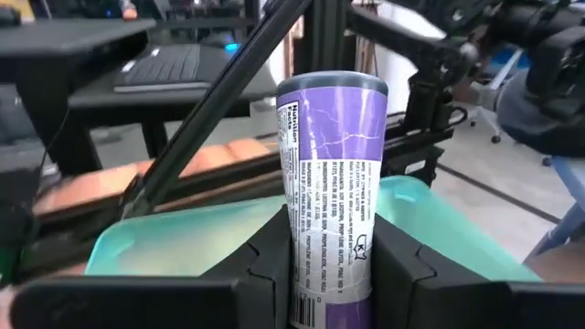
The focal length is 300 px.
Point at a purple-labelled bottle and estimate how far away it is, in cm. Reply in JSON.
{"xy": [331, 183], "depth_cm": 7.4}
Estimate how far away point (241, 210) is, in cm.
24.6
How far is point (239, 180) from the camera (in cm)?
35.7
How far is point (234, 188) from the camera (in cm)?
34.6
